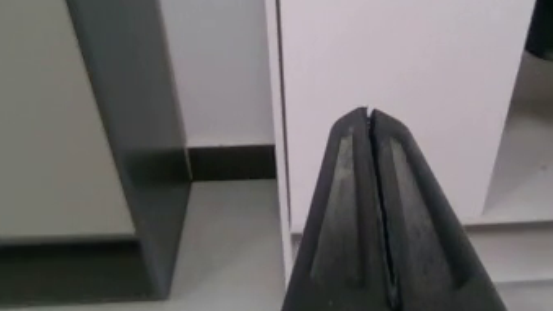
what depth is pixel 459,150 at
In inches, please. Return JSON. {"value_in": 23}
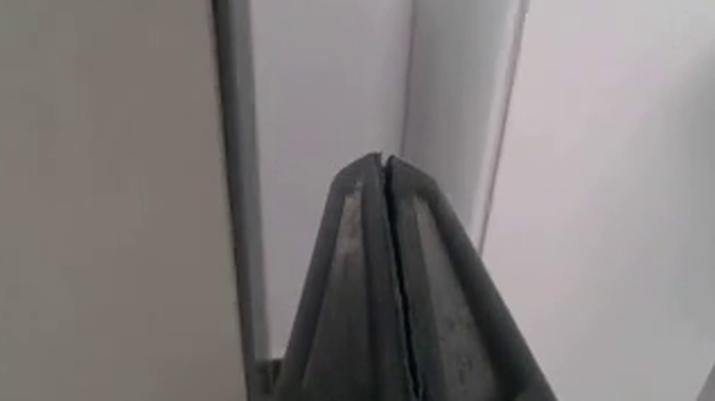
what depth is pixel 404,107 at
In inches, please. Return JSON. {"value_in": 32}
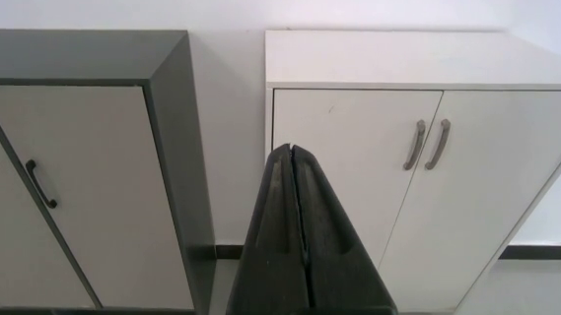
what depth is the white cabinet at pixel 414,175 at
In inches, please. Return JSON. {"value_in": 22}
